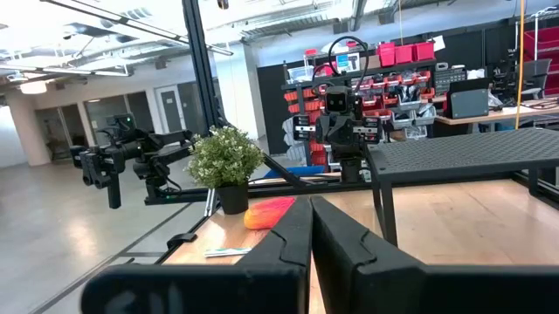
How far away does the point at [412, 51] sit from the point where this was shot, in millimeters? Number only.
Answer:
2055
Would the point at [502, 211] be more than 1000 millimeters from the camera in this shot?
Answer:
no
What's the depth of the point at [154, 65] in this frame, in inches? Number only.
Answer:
185.6
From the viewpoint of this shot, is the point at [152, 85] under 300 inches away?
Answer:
yes
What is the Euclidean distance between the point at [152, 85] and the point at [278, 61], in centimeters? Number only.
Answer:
218.8
